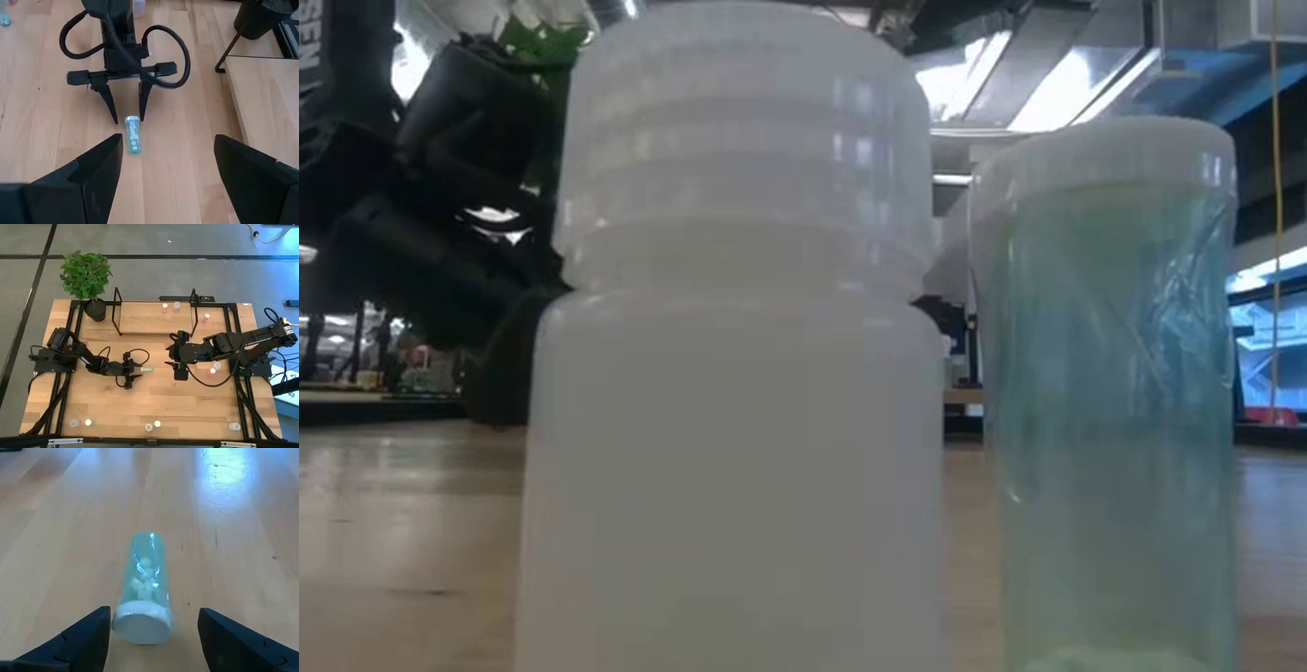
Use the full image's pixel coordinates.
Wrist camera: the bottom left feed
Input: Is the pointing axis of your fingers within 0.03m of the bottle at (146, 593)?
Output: Yes.
